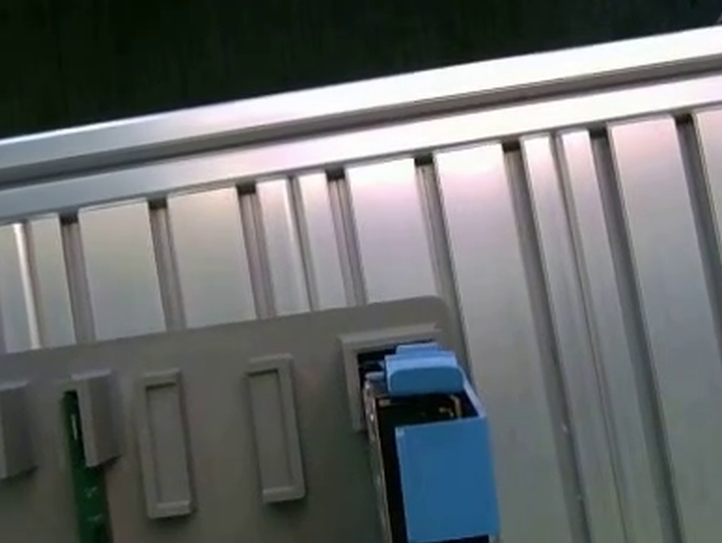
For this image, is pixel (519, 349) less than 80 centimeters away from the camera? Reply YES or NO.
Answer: YES.
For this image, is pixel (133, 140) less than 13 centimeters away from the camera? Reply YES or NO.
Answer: NO.
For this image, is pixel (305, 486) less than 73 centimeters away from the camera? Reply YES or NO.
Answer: YES.
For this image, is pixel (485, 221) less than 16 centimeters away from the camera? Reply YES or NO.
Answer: NO.
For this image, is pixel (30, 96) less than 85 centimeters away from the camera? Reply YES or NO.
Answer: NO.
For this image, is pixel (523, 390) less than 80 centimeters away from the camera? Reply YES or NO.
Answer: YES.
